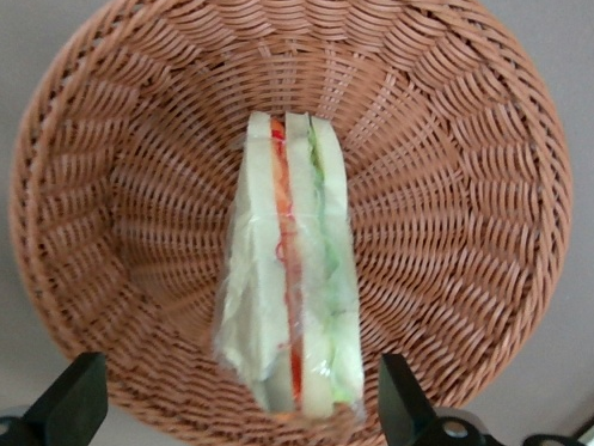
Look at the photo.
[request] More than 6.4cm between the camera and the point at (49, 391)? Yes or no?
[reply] yes
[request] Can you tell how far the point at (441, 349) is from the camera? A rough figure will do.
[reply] about 30cm
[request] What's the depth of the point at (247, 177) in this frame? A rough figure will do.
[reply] about 23cm
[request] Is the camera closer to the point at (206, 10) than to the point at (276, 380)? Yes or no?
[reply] no
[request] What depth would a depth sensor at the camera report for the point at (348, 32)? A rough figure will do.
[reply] about 24cm
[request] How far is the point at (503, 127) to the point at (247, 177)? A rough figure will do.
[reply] about 13cm
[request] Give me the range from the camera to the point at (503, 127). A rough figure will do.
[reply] about 24cm
